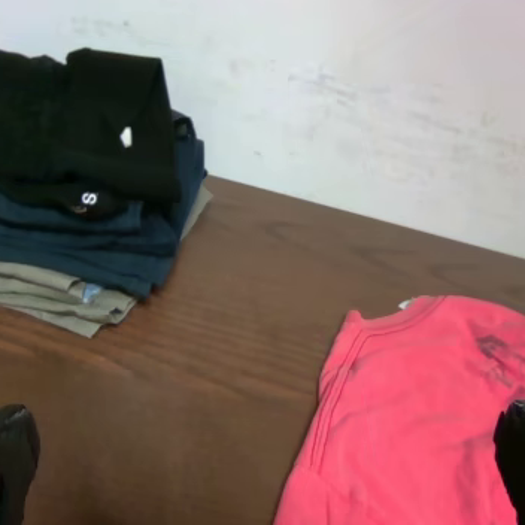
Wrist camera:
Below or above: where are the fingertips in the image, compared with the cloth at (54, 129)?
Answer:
Below
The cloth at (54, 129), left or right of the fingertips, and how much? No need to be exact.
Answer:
Left: 16 cm
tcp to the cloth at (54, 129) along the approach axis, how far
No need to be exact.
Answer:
30 cm
